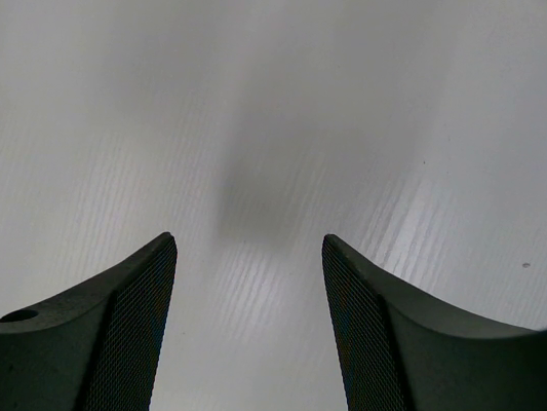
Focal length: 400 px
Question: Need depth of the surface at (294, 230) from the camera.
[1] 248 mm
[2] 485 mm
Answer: [1] 248 mm

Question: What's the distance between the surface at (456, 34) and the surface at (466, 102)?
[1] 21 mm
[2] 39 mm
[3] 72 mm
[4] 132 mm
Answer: [2] 39 mm

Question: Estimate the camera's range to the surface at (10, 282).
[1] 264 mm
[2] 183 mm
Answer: [1] 264 mm

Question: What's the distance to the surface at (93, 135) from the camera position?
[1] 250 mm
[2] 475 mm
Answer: [1] 250 mm

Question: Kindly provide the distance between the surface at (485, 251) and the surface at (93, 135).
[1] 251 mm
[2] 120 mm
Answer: [1] 251 mm

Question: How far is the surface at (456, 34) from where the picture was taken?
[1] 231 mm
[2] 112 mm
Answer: [1] 231 mm

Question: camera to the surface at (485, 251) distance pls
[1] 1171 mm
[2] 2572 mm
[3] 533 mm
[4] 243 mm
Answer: [4] 243 mm

